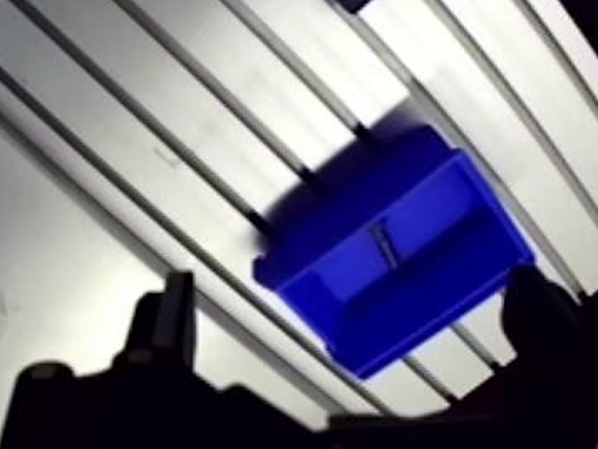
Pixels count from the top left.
> Give a pixel on the bolt, and its distance along the optical axis in cm.
(386, 243), 48.0 cm
> What's the range from the camera to pixel (118, 165)? In cm, please.
Looks like 44.9 cm.
> Give a pixel on a blue bin, and its distance along the optical axis in cm.
(324, 243), 41.6 cm
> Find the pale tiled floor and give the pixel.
No pale tiled floor in view, so I can't say.
